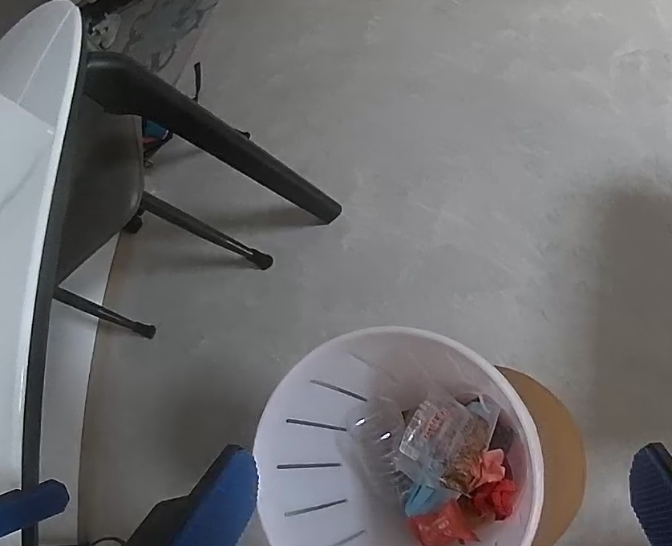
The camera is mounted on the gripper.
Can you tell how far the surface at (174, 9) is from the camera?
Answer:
1.9 meters
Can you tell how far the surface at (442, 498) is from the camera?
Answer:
0.5 meters
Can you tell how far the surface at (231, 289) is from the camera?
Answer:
1.2 meters
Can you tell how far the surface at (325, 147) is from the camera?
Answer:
1.2 meters
